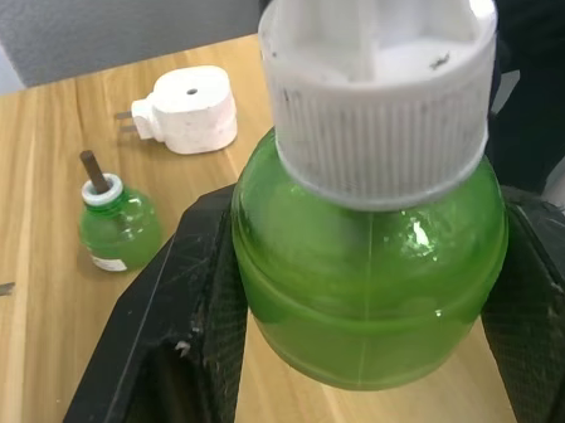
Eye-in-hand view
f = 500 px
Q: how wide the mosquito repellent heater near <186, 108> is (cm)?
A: 7.6 cm
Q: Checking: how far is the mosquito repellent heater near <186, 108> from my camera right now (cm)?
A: 35.0 cm
